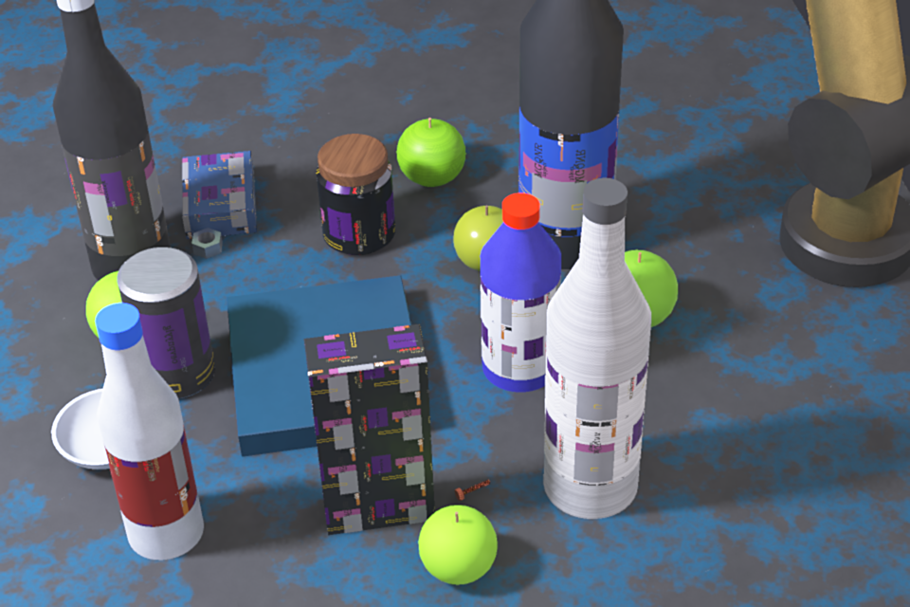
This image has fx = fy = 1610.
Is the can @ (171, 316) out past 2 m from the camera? nope
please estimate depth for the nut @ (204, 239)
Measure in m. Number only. 1.53
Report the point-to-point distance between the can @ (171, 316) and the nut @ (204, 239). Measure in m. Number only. 0.23
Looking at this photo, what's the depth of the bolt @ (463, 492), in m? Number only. 1.29
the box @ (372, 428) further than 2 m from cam nope
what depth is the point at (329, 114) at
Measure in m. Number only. 1.68
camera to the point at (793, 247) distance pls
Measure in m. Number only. 1.47
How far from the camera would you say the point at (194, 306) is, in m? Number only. 1.33
